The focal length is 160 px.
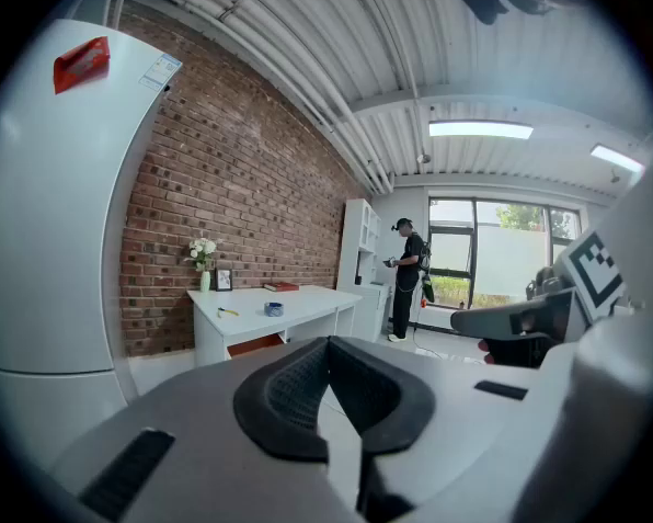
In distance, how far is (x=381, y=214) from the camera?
3.236 metres

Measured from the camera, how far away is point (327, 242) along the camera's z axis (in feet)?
6.538

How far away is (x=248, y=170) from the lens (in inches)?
40.24

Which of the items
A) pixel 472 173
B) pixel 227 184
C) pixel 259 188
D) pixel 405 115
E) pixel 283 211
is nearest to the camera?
pixel 227 184

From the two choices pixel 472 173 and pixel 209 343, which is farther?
pixel 472 173

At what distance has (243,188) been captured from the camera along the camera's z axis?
1.022 m

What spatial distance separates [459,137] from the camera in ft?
5.246

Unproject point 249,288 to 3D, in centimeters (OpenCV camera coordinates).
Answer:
(-56.2, 20.0, 113.2)

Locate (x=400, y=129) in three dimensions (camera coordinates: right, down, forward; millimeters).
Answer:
(1012, -1811, 1793)

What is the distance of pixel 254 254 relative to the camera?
117.4 cm

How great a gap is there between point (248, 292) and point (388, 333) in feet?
7.026

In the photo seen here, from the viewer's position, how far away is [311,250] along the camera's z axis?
1754 millimetres

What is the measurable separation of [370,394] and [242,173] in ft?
4.246

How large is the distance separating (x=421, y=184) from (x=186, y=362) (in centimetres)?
399.1

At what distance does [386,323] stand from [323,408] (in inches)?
82.68

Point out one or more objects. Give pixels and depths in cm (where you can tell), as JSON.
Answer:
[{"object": "desk", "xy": [297, 303], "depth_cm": 97.2}, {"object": "drawer", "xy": [253, 343]}]

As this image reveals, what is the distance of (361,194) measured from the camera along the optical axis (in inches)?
109.36

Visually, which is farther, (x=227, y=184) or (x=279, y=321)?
(x=227, y=184)
